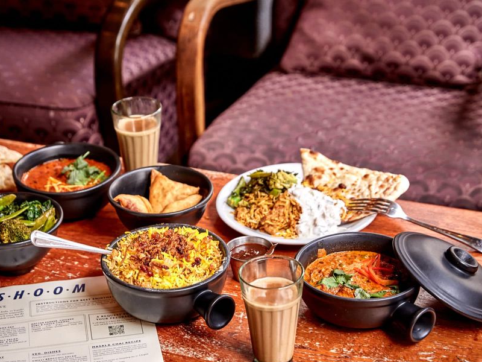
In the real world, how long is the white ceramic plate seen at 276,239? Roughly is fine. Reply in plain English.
The estimate for the length of the white ceramic plate seen at 276,239 is 210 millimetres.
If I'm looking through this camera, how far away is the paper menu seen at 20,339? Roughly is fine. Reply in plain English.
The paper menu seen at 20,339 has a depth from the camera of 1004 millimetres.
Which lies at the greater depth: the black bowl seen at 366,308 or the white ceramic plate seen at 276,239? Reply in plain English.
Depth comparison of the black bowl seen at 366,308 and the white ceramic plate seen at 276,239: the farther is the white ceramic plate.
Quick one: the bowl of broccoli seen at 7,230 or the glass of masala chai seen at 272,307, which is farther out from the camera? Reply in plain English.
Between the glass of masala chai seen at 272,307 and the bowl of broccoli seen at 7,230, the object deeper in the scene is the bowl of broccoli.
